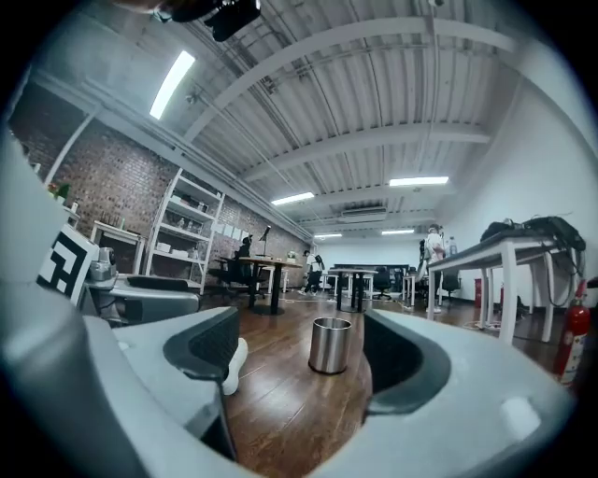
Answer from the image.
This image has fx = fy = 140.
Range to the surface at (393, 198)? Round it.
~374 cm
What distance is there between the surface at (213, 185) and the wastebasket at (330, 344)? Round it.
~376 cm
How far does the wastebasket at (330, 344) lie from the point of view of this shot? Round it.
~66 cm
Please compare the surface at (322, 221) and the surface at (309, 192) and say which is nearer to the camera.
the surface at (309, 192)
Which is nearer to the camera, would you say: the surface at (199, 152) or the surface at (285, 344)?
the surface at (285, 344)
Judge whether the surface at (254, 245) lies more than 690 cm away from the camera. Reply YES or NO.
NO
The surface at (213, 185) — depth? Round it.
~296 cm
